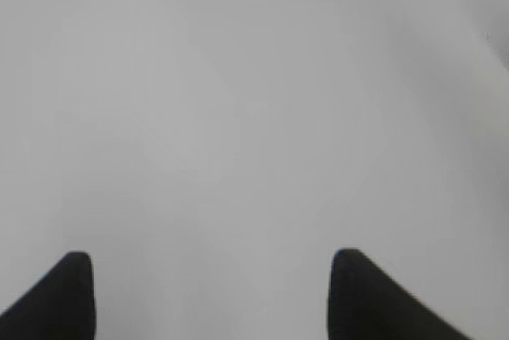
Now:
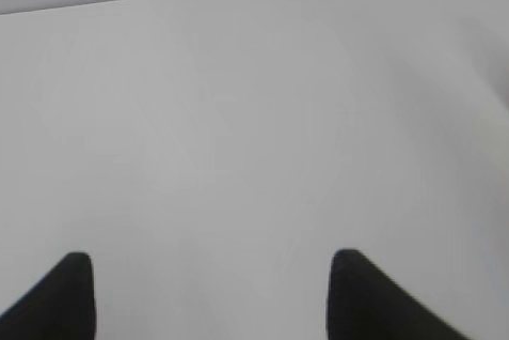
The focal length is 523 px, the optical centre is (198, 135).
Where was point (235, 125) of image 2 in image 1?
[233, 89]
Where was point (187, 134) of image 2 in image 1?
[185, 98]
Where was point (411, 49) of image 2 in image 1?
[413, 9]
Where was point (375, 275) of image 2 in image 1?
on the gripper
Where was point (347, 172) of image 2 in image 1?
[346, 137]
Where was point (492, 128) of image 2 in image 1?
[493, 92]
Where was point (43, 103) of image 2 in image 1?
[37, 65]
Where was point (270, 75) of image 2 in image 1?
[269, 36]
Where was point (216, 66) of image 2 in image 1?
[214, 27]
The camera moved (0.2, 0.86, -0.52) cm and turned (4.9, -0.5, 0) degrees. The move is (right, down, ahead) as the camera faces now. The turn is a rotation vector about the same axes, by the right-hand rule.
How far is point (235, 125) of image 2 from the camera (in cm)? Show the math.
Same point in image 1: (233, 89)
Lens distortion: small
With the camera's turn undone = (233, 89) rotated by (-4.9, 0.5, 0) degrees = (237, 134)
Shift in y = 134 - 125 = 9 px, too small to triangulate
Depth ≈ 51.6 cm
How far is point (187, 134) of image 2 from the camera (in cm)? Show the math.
Same point in image 1: (185, 98)
Lens distortion: small
With the camera's turn undone = (185, 98) rotated by (-4.9, 0.5, 0) degrees = (190, 143)
Shift in y = 143 - 134 = 9 px, too small to triangulate
Depth ≈ 51.1 cm
